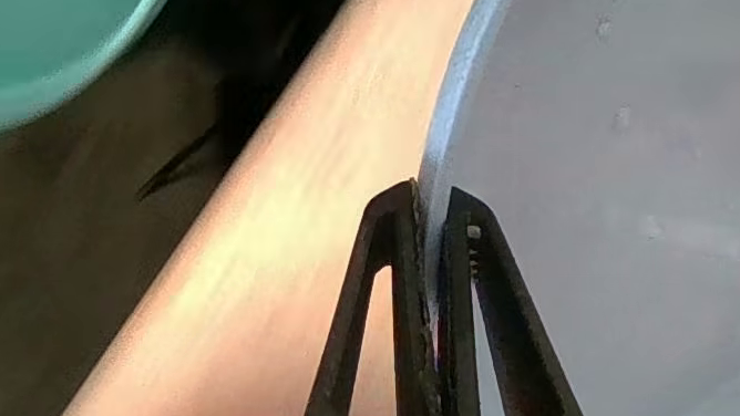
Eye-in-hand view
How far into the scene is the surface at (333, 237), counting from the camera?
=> Estimated at 23.7 centimetres.
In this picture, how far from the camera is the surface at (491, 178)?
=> Roughly 15.0 centimetres from the viewpoint.
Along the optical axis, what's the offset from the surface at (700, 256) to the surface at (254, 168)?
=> Depth difference is 4.1 centimetres.
